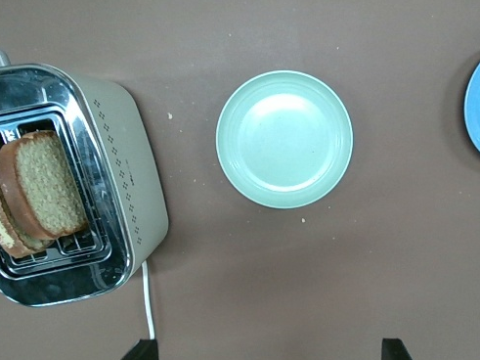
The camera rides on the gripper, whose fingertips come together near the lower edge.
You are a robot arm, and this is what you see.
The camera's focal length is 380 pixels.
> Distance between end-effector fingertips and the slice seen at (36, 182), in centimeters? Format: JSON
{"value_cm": 31.6}
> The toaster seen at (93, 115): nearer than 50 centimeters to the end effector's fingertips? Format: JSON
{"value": true}
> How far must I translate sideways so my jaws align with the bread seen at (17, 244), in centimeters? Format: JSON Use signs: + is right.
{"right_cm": -25.5}
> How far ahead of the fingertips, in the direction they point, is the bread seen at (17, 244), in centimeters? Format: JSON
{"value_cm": 19.5}
